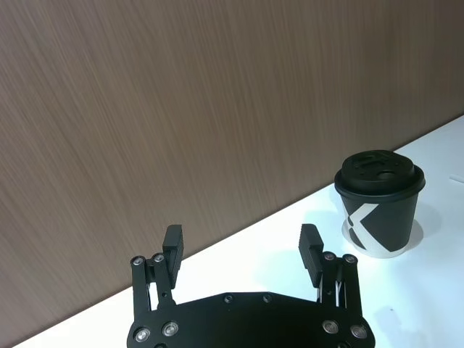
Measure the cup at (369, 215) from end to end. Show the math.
Actual span ~ 12.4 cm
Opposite edges: (359, 251), (388, 151)
Span in the image = sqrt((388 - 359)**2 + (251 - 151)**2) = 104 px
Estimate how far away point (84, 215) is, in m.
0.352
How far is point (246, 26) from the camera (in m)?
0.366
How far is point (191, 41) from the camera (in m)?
0.343
